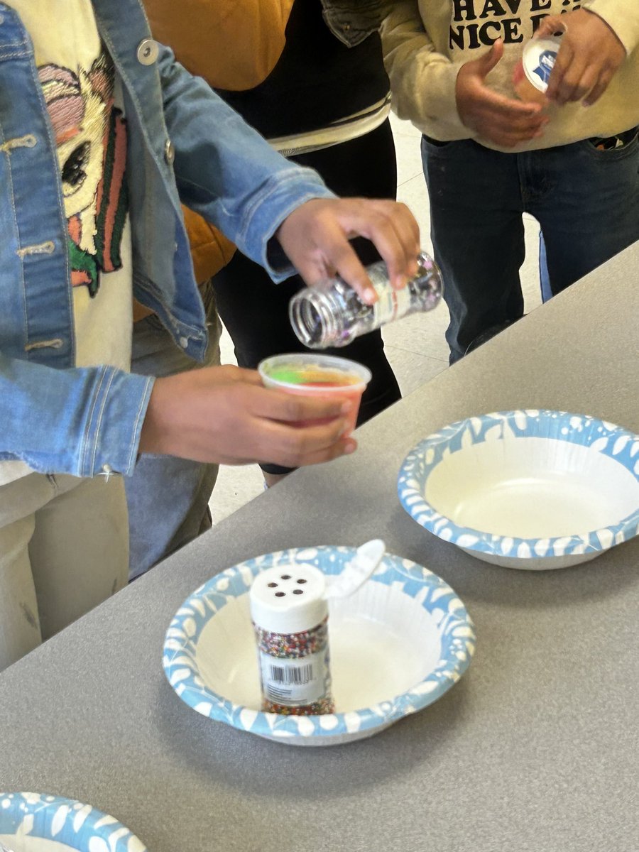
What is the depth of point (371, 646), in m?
0.729
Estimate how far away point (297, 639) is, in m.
0.624
